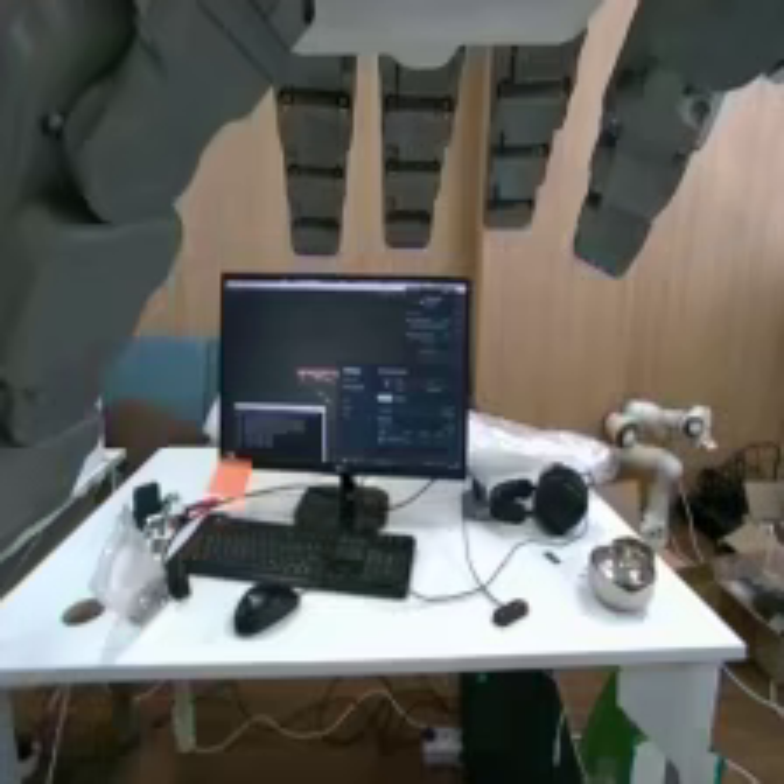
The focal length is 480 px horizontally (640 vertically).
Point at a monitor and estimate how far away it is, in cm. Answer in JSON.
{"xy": [344, 376], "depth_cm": 103.4}
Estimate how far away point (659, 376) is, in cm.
276.7
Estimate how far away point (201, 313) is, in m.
2.609
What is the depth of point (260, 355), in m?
1.043
